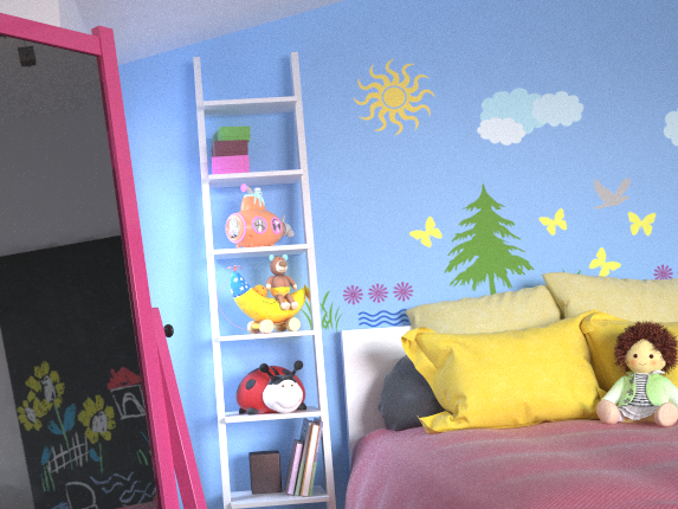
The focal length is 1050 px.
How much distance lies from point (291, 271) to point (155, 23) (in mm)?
1030

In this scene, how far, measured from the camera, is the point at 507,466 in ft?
8.20

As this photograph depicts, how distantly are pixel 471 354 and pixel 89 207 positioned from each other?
1.68 meters

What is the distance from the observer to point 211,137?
156 inches

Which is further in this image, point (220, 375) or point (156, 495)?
point (220, 375)

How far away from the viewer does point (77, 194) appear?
6.78 feet

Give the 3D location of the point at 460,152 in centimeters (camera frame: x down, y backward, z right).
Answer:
(-39, -409, 46)

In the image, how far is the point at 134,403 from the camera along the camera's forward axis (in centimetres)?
208

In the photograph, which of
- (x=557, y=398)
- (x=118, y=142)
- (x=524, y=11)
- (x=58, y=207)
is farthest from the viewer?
(x=524, y=11)

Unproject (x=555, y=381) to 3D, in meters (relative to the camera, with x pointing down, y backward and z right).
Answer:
(0.40, -3.34, 0.69)

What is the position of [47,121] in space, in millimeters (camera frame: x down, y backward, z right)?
(-259, -2042, -568)

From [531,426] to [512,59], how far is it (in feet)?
5.06

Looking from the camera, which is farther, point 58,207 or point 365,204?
point 365,204

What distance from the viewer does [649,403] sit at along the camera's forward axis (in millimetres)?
3255

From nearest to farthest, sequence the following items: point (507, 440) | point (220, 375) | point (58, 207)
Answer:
1. point (58, 207)
2. point (507, 440)
3. point (220, 375)

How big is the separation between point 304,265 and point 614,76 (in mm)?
1415

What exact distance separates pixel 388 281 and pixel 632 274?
95 cm

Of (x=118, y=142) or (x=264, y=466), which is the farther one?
(x=264, y=466)

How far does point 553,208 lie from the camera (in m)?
4.12

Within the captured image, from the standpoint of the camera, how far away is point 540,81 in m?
4.15

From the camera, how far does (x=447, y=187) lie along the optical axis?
407cm

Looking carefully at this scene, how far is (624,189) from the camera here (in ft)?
13.6

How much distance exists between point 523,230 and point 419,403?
3.00 ft
